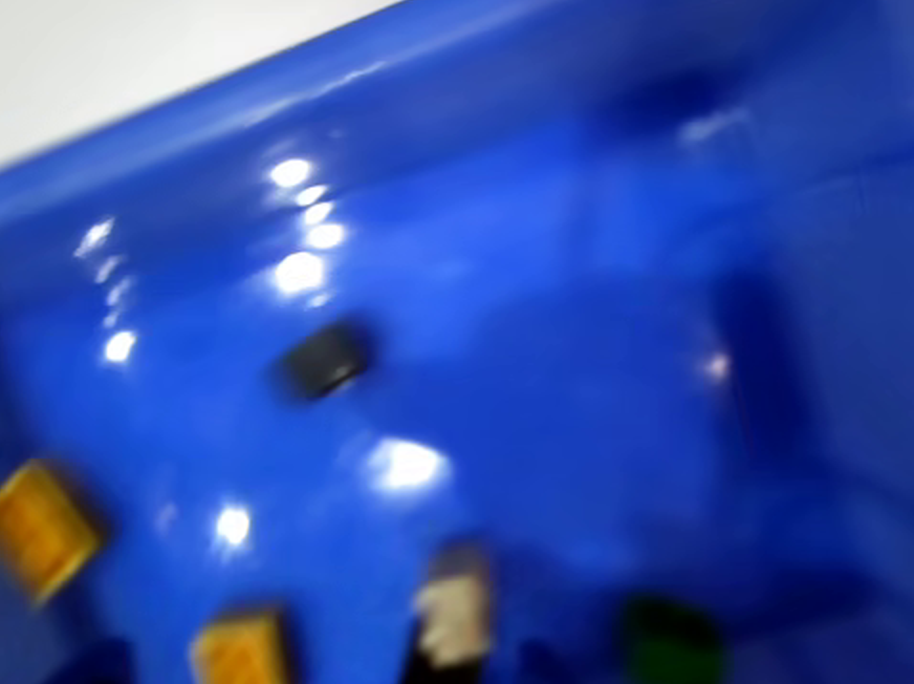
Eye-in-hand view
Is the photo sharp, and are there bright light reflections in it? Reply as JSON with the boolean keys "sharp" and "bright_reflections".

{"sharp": false, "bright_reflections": true}

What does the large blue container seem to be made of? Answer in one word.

Plastic

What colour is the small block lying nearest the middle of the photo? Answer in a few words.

Black or dark grey

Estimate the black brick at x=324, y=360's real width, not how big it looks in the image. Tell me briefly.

About 13 mm.

